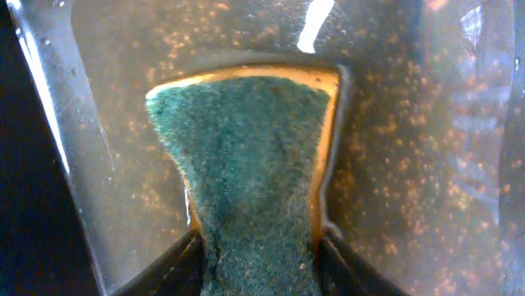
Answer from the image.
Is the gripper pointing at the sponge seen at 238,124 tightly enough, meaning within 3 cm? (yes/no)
No.
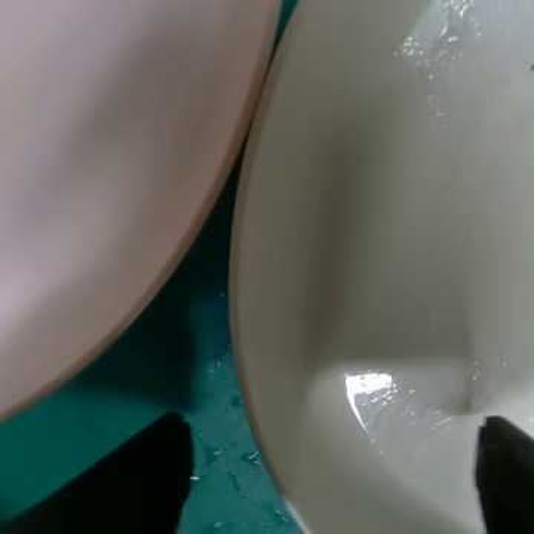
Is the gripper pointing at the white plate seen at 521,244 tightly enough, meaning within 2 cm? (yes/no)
No.
